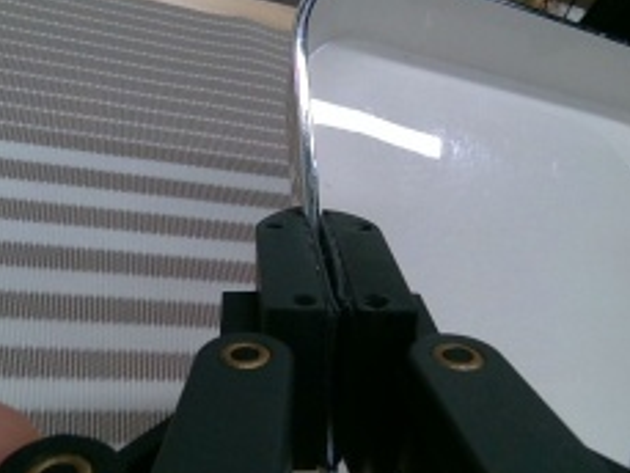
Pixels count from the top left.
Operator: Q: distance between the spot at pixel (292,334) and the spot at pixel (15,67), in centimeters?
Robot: I get 27.2cm.
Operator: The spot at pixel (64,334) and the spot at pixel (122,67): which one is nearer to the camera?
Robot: The spot at pixel (64,334) is nearer.
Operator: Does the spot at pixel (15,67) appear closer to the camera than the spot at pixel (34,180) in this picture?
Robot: no
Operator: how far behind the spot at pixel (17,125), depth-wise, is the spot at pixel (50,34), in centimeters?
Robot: 5.2cm.
